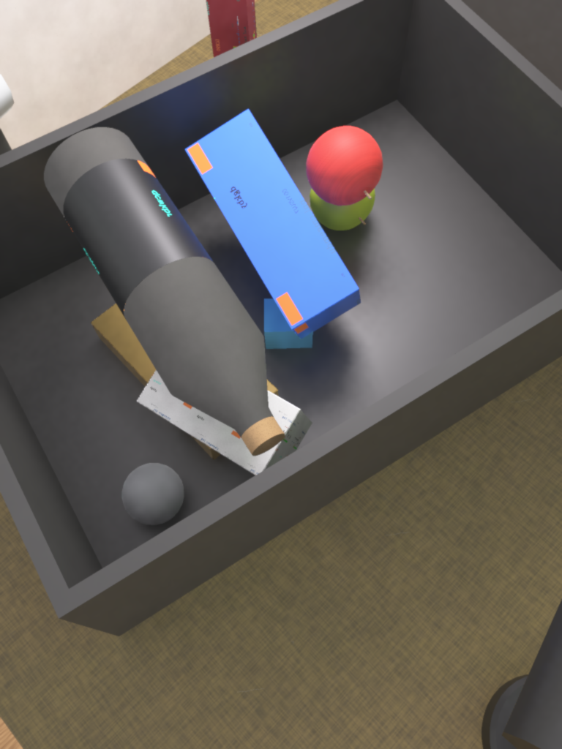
What is the direct line distance between the box seen at (274, 224) and the bottle seen at (164, 282), in centimetres?
15.7
What is the direct line distance between the ball seen at (153, 494) and the surface at (548, 594), in centimetres?
36.7
What is the direct line distance between the surface at (396, 562) and the surface at (187, 300), in centimetres?
31.1
What is the direct line distance between the surface at (500, 382) and the surface at (446, 666), in centimetres?
26.0
What is the direct line distance between the surface at (349, 372) and the surface at (357, 484), in centimetres?
12.0
Need depth of the box seen at (274, 224) from the camera. Give it in centimetres.
64.4
How far back from the lens is the bottle seen at (164, 282), in centimetres?
53.2
